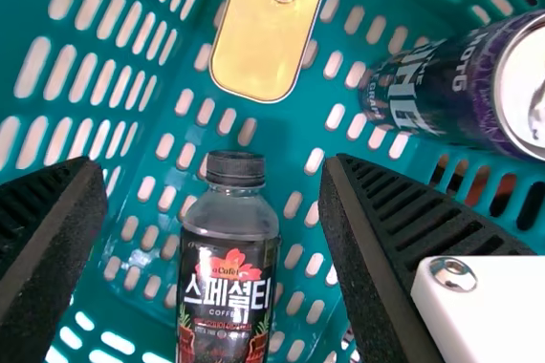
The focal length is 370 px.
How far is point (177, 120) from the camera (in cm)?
28.9
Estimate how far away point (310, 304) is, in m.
0.296
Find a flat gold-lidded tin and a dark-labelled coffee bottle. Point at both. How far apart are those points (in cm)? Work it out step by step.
Flat gold-lidded tin: at (270, 16), depth ≈ 23.0 cm
Dark-labelled coffee bottle: at (227, 277), depth ≈ 22.3 cm
Difference across the image ≈ 16.1 cm
Depth difference = 23.0 - 22.3 = 0.7 cm
Total distance = √(difference across the image² + depth difference²) = √(16.1² + 0.7²) = 16.1 cm
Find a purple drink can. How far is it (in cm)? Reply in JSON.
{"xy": [458, 87], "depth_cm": 14.7}
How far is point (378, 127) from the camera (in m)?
0.280
